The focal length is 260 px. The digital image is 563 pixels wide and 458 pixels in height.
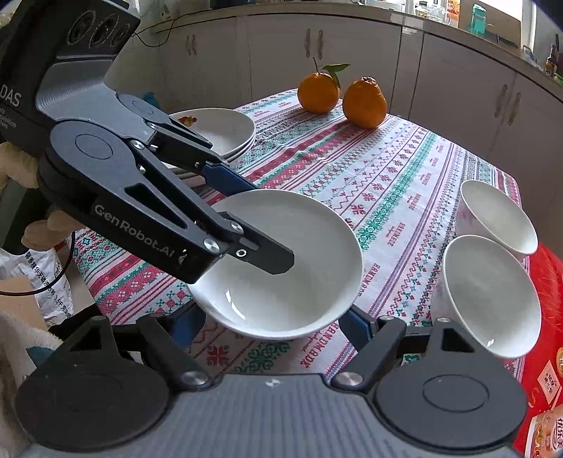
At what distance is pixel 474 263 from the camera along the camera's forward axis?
0.18 meters

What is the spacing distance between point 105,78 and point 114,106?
174.5 cm

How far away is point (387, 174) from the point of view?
0.32 m

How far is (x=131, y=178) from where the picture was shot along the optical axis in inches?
3.42

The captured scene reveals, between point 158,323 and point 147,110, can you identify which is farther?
point 147,110

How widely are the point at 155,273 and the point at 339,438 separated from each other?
8.38 inches

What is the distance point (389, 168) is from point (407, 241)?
14.0 centimetres

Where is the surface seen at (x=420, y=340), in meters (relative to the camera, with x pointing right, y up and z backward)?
(0.057, -0.038, -0.084)

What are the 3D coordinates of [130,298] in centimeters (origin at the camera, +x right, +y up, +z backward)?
(-12.0, -4.8, -19.5)

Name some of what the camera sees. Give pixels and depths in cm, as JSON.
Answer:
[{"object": "plate", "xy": [311, 276], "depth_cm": 16.6}]

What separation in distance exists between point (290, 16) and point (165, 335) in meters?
1.29

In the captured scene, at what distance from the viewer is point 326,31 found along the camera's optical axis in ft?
2.68

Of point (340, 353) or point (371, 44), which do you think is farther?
point (371, 44)

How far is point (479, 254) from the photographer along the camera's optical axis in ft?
0.57

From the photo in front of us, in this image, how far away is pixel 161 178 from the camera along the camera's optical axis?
0.345 ft

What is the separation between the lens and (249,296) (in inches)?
6.39

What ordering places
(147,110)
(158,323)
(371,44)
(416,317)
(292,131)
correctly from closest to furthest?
(158,323), (147,110), (416,317), (292,131), (371,44)

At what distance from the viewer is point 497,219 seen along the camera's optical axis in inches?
8.84
